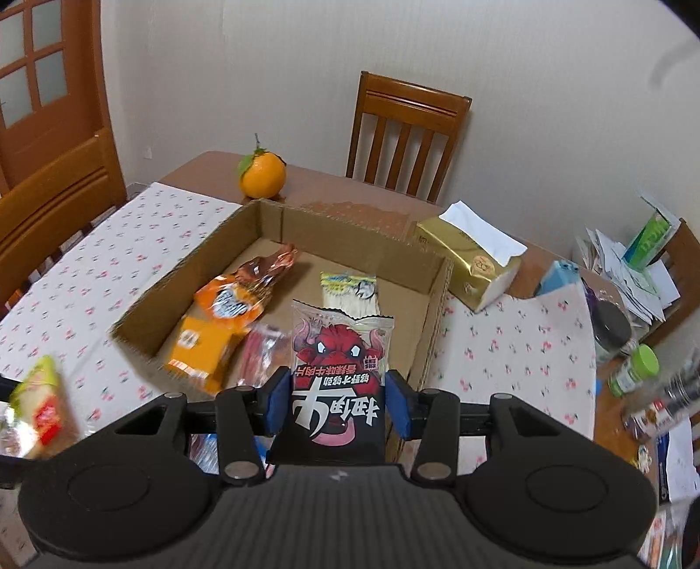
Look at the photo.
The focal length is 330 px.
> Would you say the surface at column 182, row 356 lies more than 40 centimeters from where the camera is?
No.
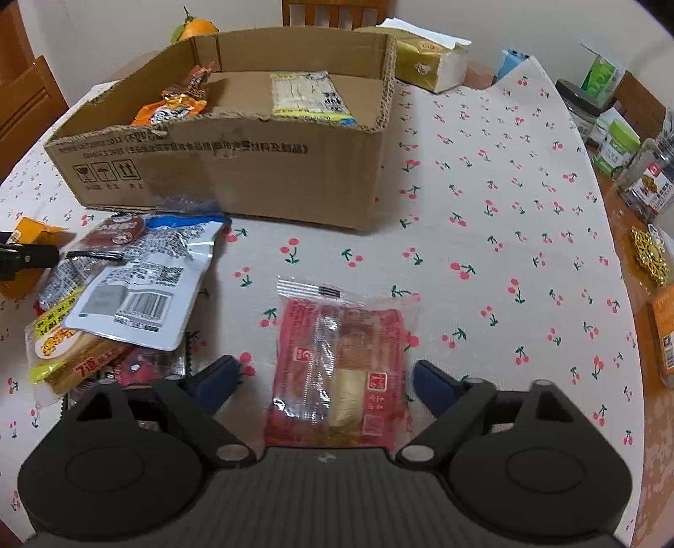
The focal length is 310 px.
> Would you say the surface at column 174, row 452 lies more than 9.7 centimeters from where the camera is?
No.
